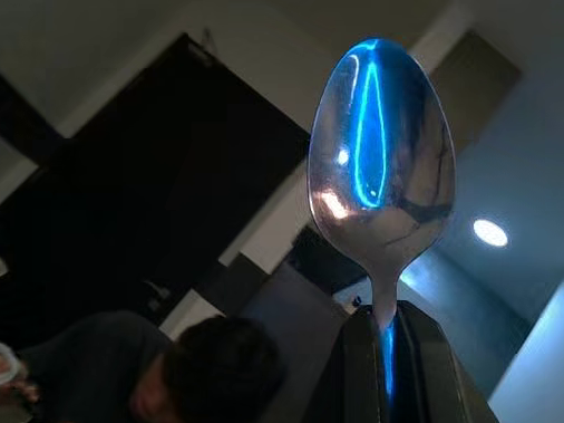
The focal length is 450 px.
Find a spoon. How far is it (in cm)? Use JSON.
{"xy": [380, 152], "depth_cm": 12.3}
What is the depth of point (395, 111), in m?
0.124
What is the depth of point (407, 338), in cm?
8.4
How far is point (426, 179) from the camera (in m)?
0.123
